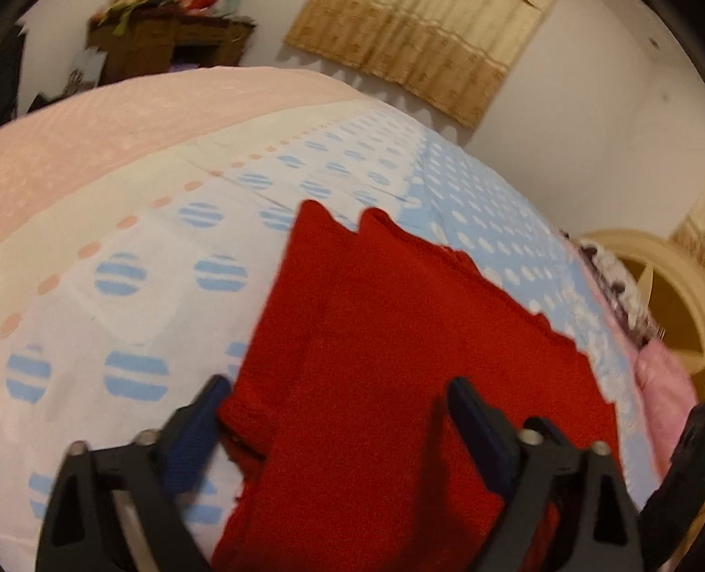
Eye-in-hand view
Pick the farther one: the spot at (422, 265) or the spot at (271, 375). the spot at (422, 265)
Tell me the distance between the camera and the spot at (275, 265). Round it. 17 centimetres
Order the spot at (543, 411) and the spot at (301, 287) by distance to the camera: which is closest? the spot at (301, 287)
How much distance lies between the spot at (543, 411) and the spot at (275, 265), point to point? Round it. 23 centimetres
